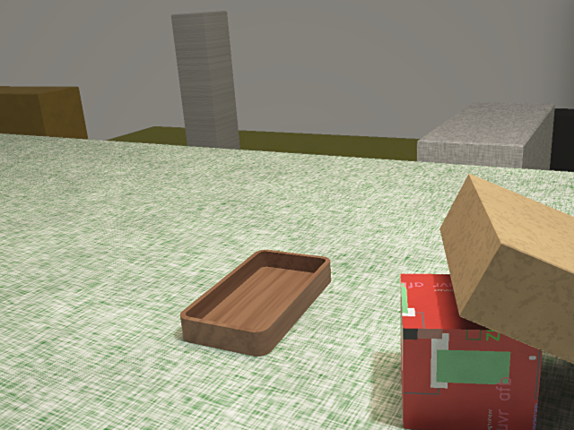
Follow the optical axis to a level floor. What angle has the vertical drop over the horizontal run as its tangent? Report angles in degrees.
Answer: 19 deg
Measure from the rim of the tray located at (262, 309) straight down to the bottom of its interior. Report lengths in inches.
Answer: 0.5 inches
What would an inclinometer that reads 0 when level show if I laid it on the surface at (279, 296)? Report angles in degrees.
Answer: 0 deg
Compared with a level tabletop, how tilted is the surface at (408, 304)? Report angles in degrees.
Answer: 0 deg
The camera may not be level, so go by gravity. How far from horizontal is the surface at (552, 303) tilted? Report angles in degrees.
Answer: 90 deg
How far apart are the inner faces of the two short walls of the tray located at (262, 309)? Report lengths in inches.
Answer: 4.1 inches
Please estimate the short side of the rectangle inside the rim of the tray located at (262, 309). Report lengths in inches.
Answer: 2.1 inches
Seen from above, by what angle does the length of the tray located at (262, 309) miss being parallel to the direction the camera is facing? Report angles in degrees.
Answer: 27 deg
